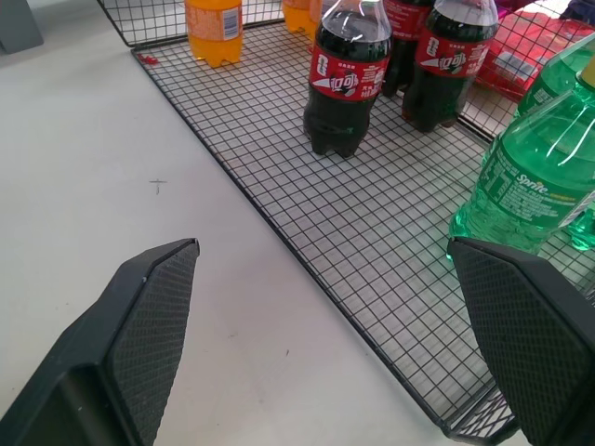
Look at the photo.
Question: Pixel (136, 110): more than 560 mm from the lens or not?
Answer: No.

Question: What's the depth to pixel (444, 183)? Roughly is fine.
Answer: 35 cm.

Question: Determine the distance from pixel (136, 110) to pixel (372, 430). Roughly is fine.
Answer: 34 cm.

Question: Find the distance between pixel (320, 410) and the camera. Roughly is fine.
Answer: 21 cm.

